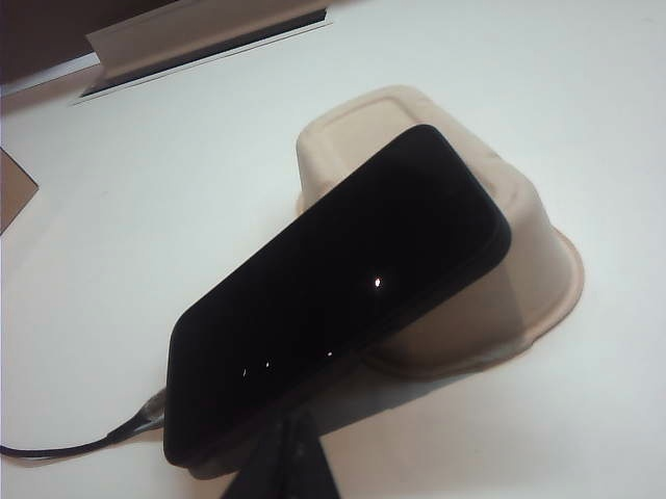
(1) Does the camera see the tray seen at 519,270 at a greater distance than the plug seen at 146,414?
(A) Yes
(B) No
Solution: B
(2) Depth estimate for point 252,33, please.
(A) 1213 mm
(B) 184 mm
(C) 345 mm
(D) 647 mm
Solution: D
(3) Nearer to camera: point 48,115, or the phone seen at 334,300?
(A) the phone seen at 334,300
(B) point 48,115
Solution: A
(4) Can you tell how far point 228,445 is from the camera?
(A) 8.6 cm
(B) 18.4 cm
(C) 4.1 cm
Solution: B
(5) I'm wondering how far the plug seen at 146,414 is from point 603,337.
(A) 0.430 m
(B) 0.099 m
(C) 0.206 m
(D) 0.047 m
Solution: C
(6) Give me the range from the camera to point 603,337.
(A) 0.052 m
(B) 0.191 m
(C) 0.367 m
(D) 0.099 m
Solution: B
